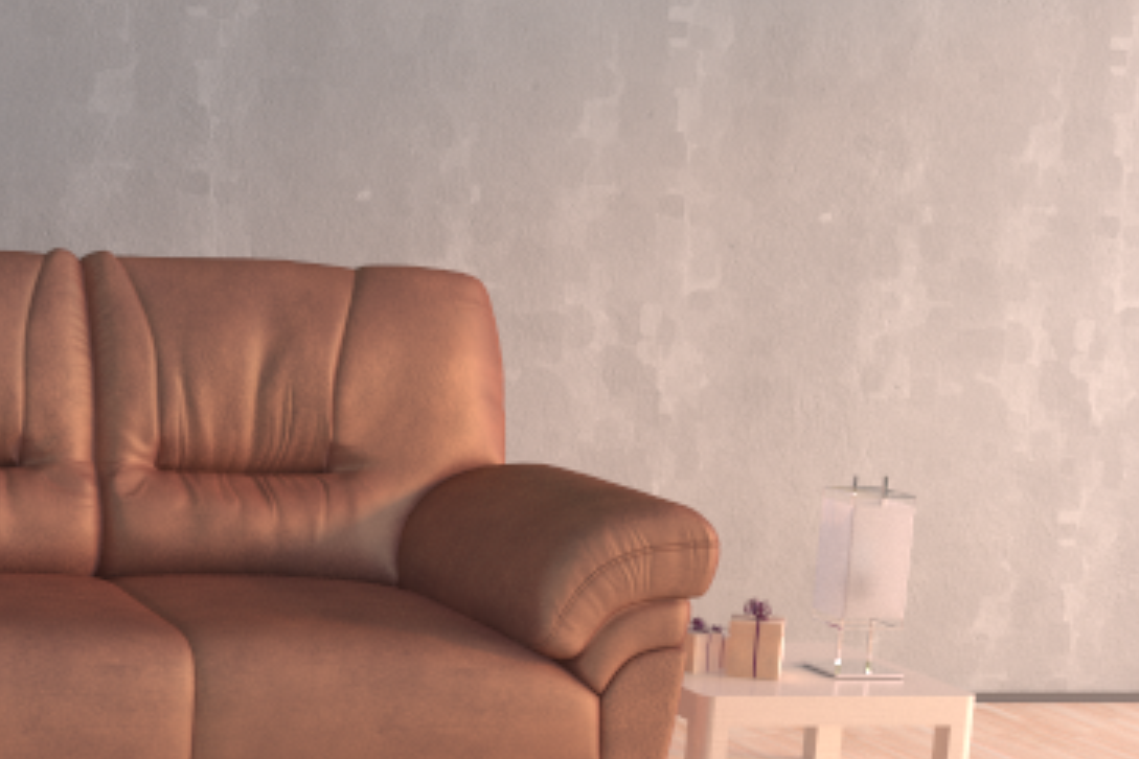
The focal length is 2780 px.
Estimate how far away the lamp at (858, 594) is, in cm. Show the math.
Edges: (885, 485), (870, 679)
Real size ≈ 36.5 cm
Size in pixels = √((885 - 870)² + (679 - 485)²) = 195 px
Depth = focal length × real size / size in pixels = 2780 × 36.5 / 195 = 520.4 cm
